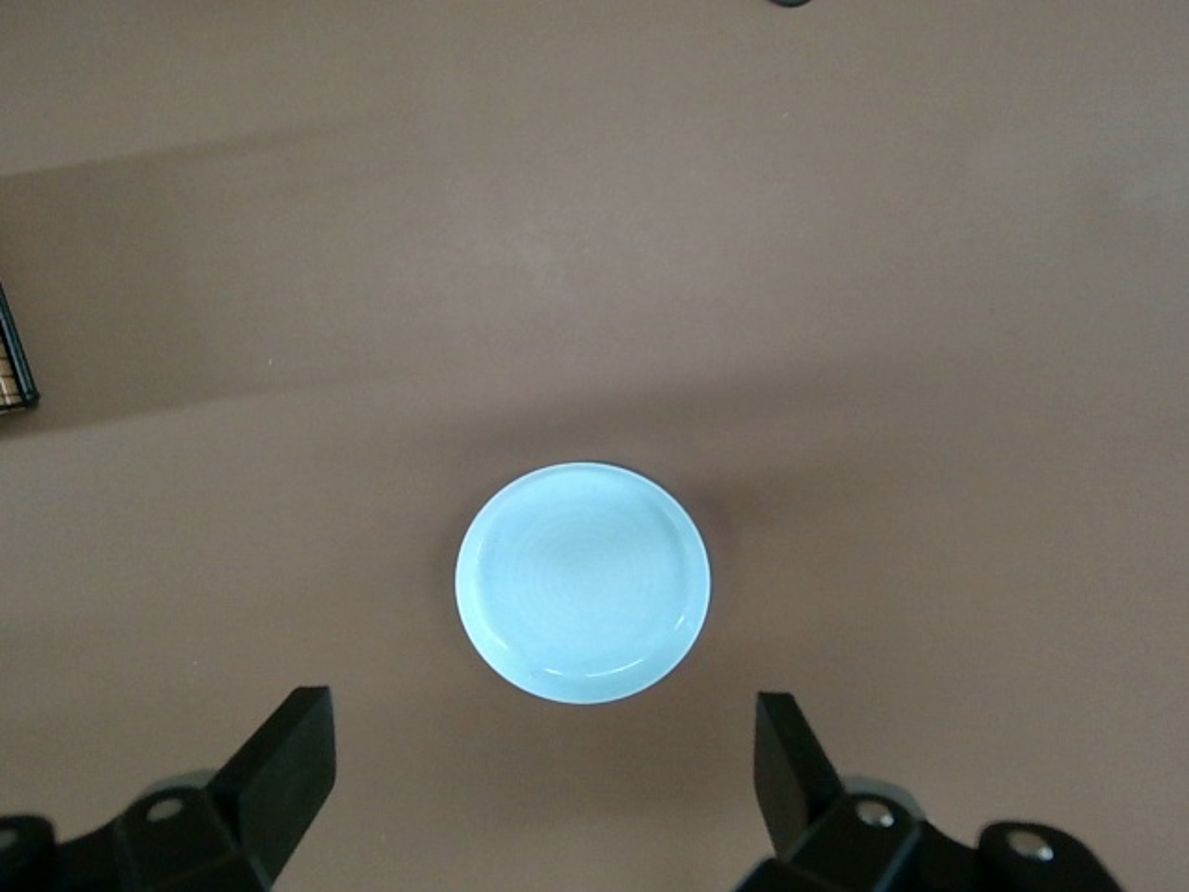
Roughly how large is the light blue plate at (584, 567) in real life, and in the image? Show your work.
Real size: about 18.6 cm
Edges: (456, 583), (708, 583)
Size in pixels = 708 - 456 = 252 px
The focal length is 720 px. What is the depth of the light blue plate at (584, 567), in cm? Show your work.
Depth = focal length * real size / size in pixels = 720 * 18.6 / 252 = 53.1 cm
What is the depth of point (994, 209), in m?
0.494
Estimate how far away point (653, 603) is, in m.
0.540
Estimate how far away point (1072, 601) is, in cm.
53.8
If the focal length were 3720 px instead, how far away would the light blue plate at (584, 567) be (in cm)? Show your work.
Depth = focal length * real size / size in pixels = 3720 * 18.6 / 252 = 274.6 cm
